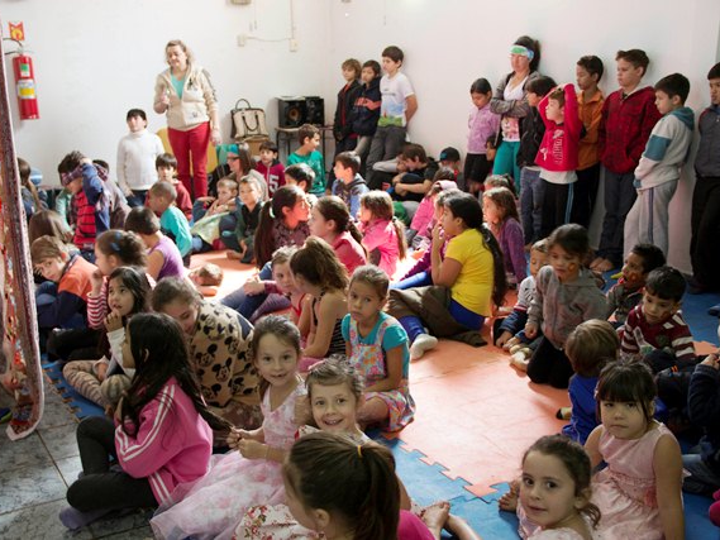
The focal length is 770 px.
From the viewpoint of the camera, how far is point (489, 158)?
7764 millimetres

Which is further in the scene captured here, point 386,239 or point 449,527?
point 386,239

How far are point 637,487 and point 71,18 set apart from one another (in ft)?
28.2

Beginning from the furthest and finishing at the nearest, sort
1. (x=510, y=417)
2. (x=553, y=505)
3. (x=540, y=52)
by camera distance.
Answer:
1. (x=540, y=52)
2. (x=510, y=417)
3. (x=553, y=505)

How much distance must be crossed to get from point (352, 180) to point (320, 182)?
1.62m

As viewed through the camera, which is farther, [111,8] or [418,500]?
[111,8]

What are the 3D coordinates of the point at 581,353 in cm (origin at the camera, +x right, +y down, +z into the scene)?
(95, 36, 331)

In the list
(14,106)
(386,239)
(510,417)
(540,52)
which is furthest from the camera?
(14,106)

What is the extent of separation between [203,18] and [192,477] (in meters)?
8.17

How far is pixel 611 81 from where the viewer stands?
6.63 meters

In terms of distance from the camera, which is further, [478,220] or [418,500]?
[478,220]

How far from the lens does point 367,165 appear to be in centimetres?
939

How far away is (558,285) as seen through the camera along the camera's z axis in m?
4.21

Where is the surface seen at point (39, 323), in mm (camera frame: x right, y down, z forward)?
(-1972, 327, 4710)

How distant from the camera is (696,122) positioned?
5.89m

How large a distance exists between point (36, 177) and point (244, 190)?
10.1ft

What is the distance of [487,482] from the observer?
326cm

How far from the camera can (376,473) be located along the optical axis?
1762 millimetres

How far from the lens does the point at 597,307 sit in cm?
409

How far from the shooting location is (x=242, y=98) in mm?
10417

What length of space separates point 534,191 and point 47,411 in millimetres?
4647

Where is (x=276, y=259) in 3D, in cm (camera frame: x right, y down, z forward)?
(-49, -6, 448)

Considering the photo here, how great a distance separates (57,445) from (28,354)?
17.7 inches
